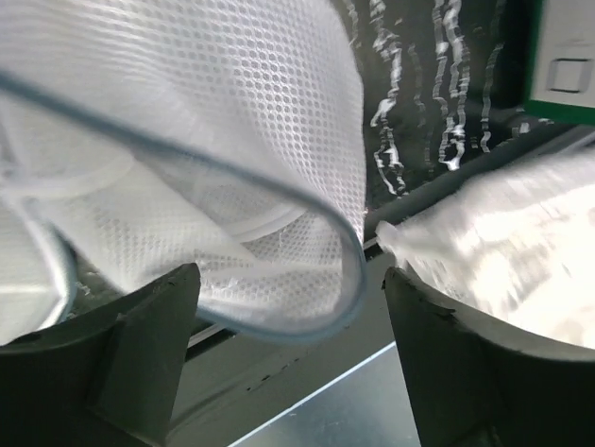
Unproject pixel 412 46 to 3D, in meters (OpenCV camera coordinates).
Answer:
(0.076, -0.117, 0.244)

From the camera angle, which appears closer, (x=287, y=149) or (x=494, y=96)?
(x=287, y=149)

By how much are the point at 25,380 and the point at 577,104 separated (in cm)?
34.4

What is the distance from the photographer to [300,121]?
0.165 m

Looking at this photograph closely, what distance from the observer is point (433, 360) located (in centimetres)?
9.6

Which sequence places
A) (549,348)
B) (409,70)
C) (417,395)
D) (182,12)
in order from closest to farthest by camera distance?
(549,348), (417,395), (182,12), (409,70)

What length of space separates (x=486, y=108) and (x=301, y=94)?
0.681 ft

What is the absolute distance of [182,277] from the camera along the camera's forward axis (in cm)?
12.6

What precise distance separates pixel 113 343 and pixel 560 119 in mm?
335

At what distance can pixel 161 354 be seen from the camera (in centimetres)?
10.7

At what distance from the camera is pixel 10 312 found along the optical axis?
0.644 feet

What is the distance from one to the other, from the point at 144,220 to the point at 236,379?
17.6 centimetres

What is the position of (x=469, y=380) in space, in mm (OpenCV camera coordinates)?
(36, 33, 76)

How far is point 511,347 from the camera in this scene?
0.235 ft

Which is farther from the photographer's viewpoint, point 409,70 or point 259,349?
point 259,349

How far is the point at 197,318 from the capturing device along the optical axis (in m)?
0.267

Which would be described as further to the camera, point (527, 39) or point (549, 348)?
point (527, 39)

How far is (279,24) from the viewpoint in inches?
5.98

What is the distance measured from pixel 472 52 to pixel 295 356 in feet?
0.921

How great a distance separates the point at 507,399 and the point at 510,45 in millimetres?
304

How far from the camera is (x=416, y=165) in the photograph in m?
0.292

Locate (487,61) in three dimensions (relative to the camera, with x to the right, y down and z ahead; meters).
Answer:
(0.145, -0.123, 0.278)

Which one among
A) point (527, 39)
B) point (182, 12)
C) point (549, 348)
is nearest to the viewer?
point (549, 348)
